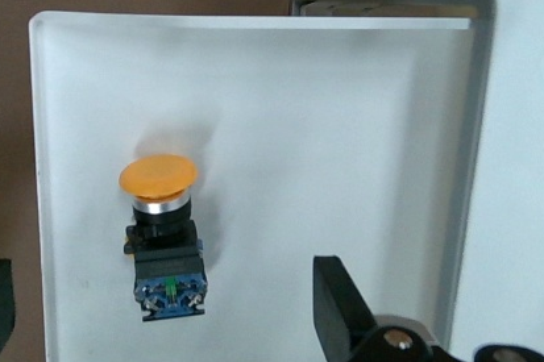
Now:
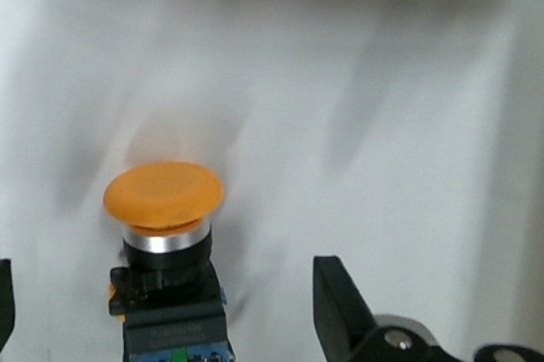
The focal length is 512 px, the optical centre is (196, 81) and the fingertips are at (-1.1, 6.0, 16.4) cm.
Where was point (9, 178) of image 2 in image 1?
[59, 166]
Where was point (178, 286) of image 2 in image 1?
[167, 235]
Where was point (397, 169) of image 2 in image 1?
[330, 159]
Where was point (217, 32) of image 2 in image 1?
[197, 68]
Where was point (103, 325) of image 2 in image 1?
[122, 265]
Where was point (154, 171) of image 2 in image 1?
[152, 161]
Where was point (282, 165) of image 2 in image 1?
[244, 155]
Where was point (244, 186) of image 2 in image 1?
[217, 170]
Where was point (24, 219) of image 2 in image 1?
[69, 192]
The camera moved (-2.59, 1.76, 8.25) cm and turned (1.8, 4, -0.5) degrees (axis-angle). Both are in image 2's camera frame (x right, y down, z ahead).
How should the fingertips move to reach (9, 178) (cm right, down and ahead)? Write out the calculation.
Match in image 1: (59, 166)
Lens distortion: small
Without the rotation = (59, 166) rotated by (-1.8, -4, 0.5) degrees = (18, 183)
Parallax in x = 18 - 9 = 9 px, too small to triangulate
Depth ≈ 17.4 cm
Right of the camera = (x - centre x) * depth / focal length = (9 - 196) * 17.4 / 512 = -6.4 cm
Down from the camera = (y - centre y) * depth / focal length = (178 - 81) * 17.4 / 512 = 3.3 cm
Offset = (right, down, depth) - fingertips = (-6.4, 3.3, 17.4) - (-1.1, 6.0, 16.4) = (-5.3, -2.7, 1.0) cm
Is that point where the fingertips would close? no
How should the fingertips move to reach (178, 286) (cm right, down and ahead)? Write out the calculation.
Match in image 1: (167, 235)
Lens distortion: small
Without the rotation = (167, 235) rotated by (-1.8, -4, 0.5) degrees = (129, 253)
Parallax in x = 129 - 178 = -49 px
Pixels from centre = 129 - 196 = -67 px
Depth = (focal length * move right - pixels from centre * move ahead) / parallax = (512 * (-2.59) - (-67) * 8.25) / (-49) = (-1326.08 - (-552.75)) / (-49) = -773.33 / (-49) = 15.8 cm
Right of the camera = (x - centre x) * depth / focal length = (178 - 196) * 15.8 / 512 = -0.6 cm
Down from the camera = (y - centre y) * depth / focal length = (286 - 81) * 15.8 / 512 = 6.3 cm
Offset = (right, down, depth) - fingertips = (-0.6, 6.3, 15.8) - (-1.1, 6.0, 16.4) = (0.5, 0.3, -0.6) cm
Is that point where the fingertips would close? yes
